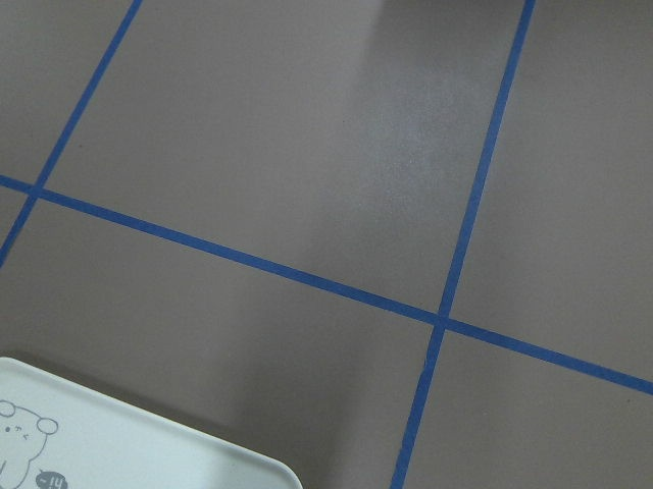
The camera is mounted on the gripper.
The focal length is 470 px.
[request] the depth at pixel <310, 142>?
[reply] About 46.0 cm.
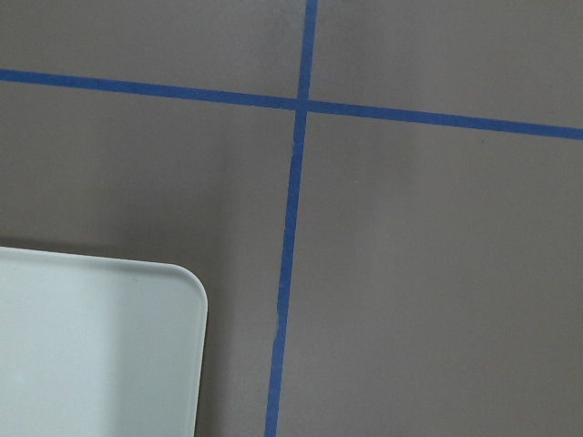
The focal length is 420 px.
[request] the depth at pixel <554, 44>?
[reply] About 38.1 cm.
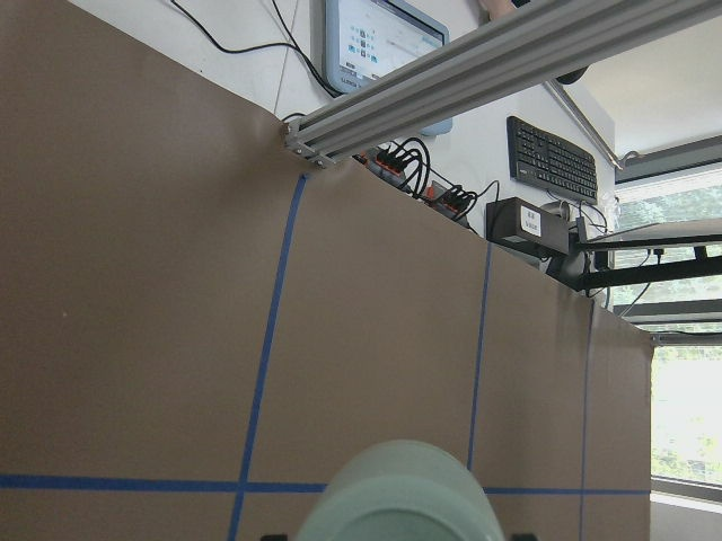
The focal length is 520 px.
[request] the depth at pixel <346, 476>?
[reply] About 16.8 cm.
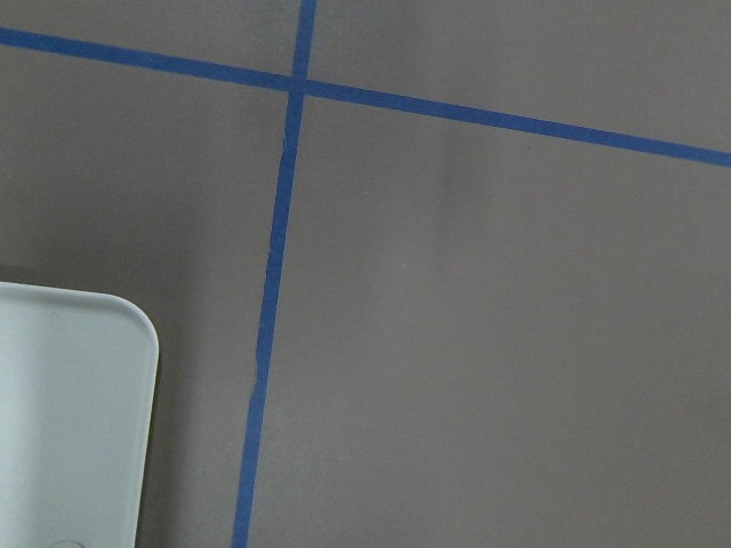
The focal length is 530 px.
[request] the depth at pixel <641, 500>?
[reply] About 39.0 cm.
